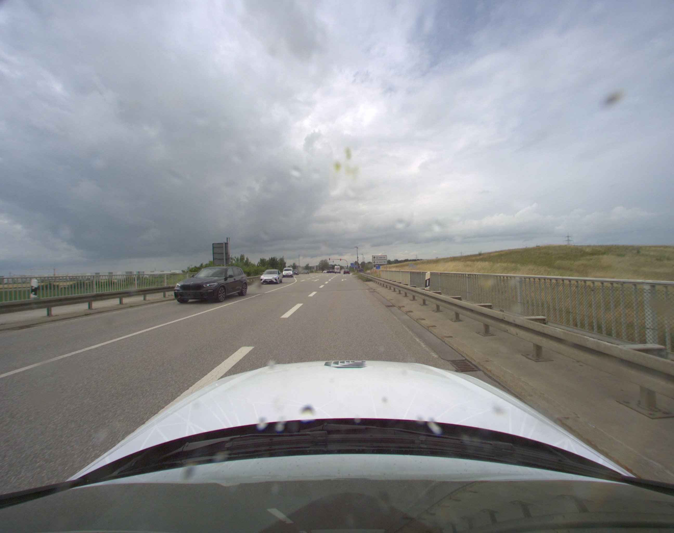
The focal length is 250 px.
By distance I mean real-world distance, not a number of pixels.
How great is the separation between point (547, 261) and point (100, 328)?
2259 inches

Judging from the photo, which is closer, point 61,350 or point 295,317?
point 61,350

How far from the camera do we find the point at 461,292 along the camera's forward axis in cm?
807

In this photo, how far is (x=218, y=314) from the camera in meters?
8.78

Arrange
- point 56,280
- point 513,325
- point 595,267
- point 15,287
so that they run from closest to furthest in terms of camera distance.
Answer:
point 513,325 < point 15,287 < point 56,280 < point 595,267

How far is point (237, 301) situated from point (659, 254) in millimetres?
77642

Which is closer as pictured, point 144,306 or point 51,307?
point 51,307

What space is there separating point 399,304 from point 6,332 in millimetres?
11385

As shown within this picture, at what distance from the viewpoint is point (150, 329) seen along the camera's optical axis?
6559 millimetres

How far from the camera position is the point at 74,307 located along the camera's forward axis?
1065cm

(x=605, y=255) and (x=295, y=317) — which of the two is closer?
(x=295, y=317)

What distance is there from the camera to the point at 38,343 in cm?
541

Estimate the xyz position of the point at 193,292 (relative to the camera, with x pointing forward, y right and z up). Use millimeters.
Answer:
(11728, -6874, -1285)

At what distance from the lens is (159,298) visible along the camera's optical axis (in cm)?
1418

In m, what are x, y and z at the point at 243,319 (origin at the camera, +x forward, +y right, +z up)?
(7.74, -3.02, -1.66)

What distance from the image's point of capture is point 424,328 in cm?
615

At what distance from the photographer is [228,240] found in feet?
107

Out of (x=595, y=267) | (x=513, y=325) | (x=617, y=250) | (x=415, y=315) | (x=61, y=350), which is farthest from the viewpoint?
(x=617, y=250)

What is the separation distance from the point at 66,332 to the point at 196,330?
330 cm

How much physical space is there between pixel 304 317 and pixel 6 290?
11.5 m

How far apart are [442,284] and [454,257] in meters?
67.8

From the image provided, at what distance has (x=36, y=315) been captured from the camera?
883 cm

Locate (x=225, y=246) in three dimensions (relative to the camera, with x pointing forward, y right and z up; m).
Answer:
(32.85, -15.21, 2.39)
